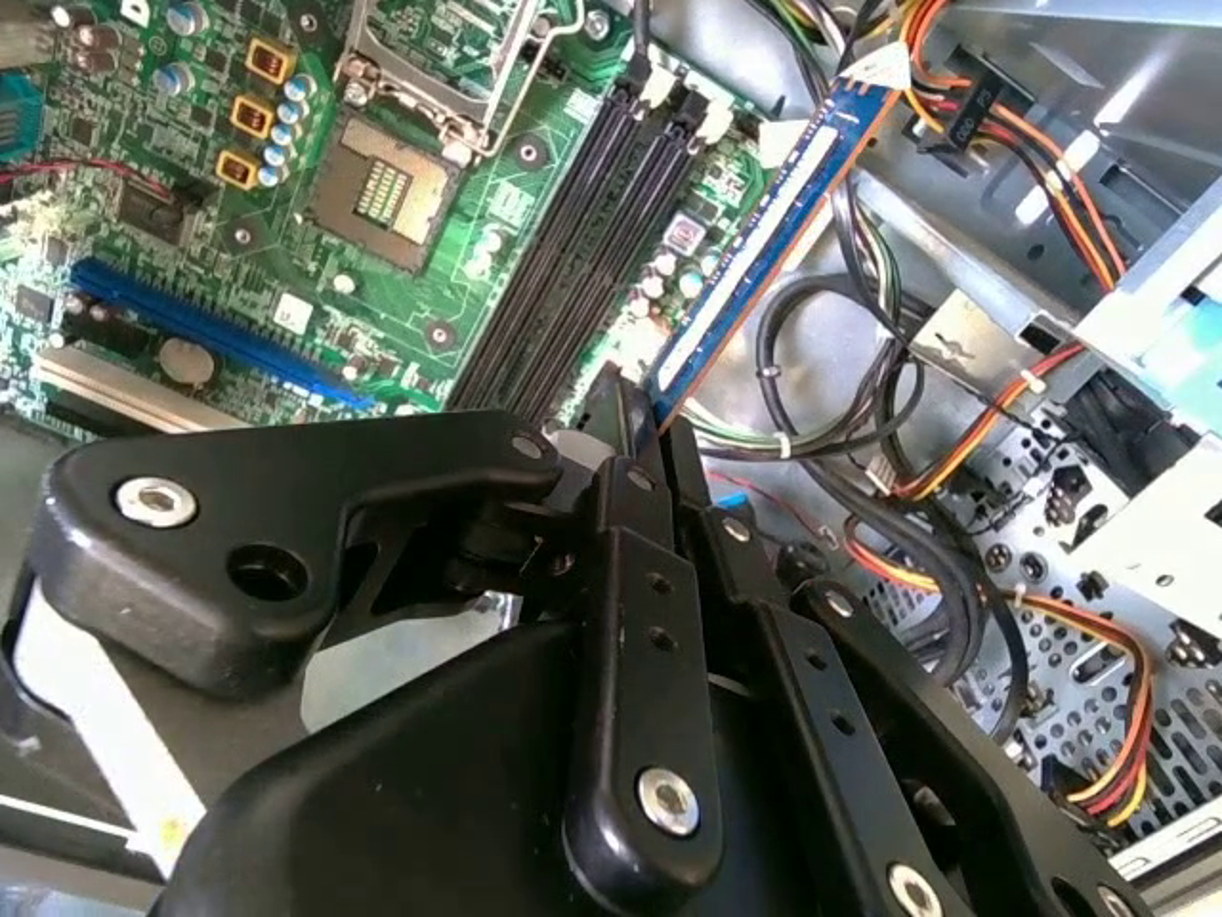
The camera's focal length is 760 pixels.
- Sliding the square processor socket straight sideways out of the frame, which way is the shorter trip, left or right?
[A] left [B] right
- [A] left
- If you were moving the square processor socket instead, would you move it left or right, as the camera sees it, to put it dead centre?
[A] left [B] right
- [B] right
